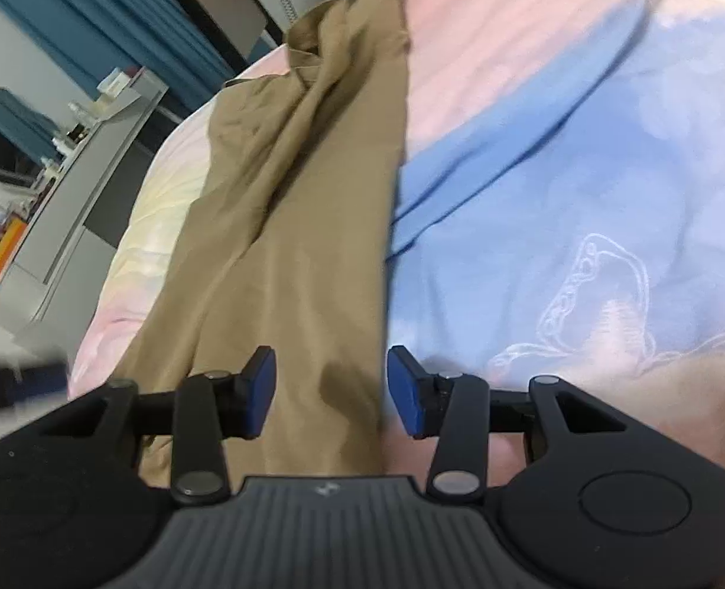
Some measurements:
Compute the norm of the vector from pixel column 338, row 63 to pixel column 672, row 41. Answer in centimetres. Digits only.
26.0
So how far away from us is pixel column 338, row 63 in this picture in centimetres? Digits only.
32.2
Tell me the distance from the camera to pixel column 337, row 299. Answer in centimetres. Digits only.
24.9
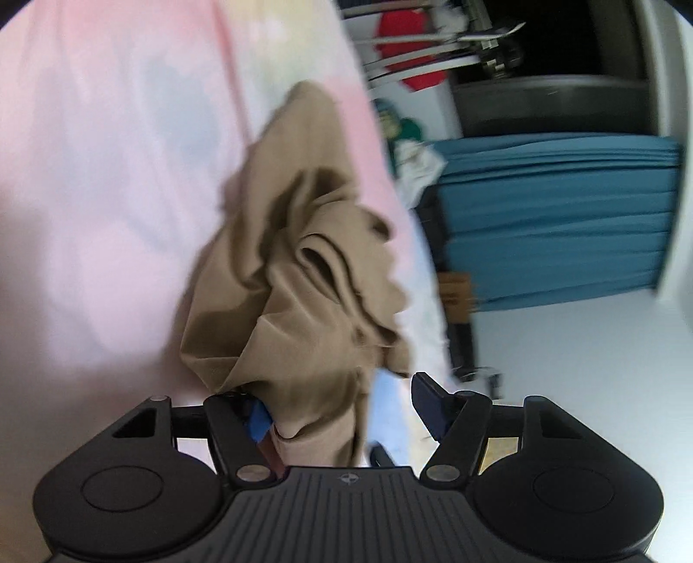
Compute the norm of the vector from pixel column 175, row 81 to pixel column 522, row 97. Answer in centimetres. Digits only.
196.3
So how far away from us is pixel column 418, row 328 in this picture in centimetres? Digits only.
72.2
Tell me the distance from the camera to pixel column 522, row 97. Answer in centimetres. Digits only.
136.7
